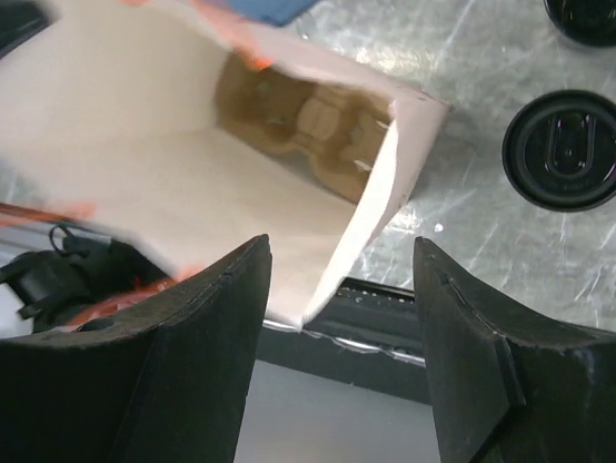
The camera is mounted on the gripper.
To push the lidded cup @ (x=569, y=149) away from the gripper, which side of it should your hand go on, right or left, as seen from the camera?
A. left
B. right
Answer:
A.
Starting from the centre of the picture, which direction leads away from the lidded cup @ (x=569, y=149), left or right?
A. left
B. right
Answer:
A.
